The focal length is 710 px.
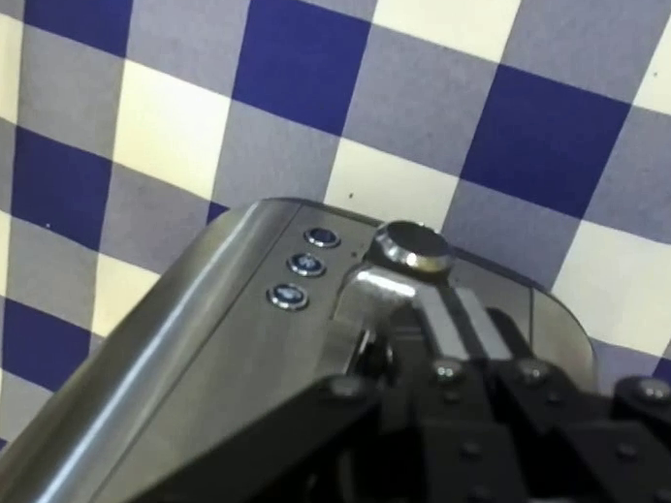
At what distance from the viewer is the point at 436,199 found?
0.847 ft

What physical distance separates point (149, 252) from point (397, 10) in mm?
140

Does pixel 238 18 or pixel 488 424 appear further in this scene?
pixel 238 18

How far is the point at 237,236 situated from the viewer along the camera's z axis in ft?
0.76

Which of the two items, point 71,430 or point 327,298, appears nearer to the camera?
point 71,430

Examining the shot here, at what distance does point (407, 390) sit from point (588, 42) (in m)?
0.15

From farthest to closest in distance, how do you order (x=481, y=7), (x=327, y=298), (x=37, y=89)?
(x=37, y=89)
(x=481, y=7)
(x=327, y=298)

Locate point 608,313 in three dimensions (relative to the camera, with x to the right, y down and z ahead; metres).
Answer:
(0.097, 0.022, 0.257)

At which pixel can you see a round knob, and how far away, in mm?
[415,247], 208 mm

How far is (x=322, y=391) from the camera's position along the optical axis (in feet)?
0.39

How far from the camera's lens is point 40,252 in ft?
1.02

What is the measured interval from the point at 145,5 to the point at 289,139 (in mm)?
71

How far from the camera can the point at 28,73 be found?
11.03 inches

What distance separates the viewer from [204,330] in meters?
0.18

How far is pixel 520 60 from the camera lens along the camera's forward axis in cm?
23.4

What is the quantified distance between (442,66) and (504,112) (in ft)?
0.09

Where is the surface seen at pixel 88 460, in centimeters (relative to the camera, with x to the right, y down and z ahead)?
(-5.1, 4.3, 14.4)

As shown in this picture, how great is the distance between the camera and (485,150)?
0.813 ft
